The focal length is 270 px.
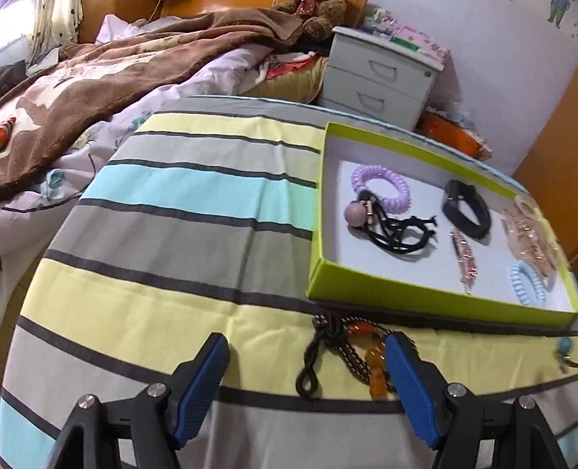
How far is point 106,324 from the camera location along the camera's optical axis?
4.42 inches

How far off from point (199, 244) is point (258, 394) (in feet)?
0.304

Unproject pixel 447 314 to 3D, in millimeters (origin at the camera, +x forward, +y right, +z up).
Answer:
(136, 97, -47)

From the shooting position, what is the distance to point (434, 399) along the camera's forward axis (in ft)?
0.202

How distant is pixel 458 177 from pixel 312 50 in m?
0.948

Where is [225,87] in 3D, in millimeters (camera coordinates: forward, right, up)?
(517, -145, 332)

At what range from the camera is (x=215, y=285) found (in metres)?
0.138

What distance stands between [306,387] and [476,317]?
123 mm

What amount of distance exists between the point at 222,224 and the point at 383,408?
0.469 ft

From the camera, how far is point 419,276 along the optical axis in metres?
0.159

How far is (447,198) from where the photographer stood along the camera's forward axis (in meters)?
0.202

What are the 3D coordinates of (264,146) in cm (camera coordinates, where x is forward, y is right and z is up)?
(23.0, -2.2, 8.0)

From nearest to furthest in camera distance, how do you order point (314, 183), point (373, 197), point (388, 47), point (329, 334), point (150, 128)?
point (329, 334)
point (373, 197)
point (314, 183)
point (150, 128)
point (388, 47)

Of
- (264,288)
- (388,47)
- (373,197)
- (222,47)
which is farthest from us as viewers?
(388,47)

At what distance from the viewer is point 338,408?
10.4cm

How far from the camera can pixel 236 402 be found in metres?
0.101

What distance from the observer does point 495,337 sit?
13.8cm

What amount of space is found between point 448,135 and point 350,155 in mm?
1058

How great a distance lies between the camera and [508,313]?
12.9 centimetres

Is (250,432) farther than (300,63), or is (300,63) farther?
(300,63)

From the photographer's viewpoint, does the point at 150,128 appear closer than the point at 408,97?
Yes

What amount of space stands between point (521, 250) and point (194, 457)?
30.8 centimetres
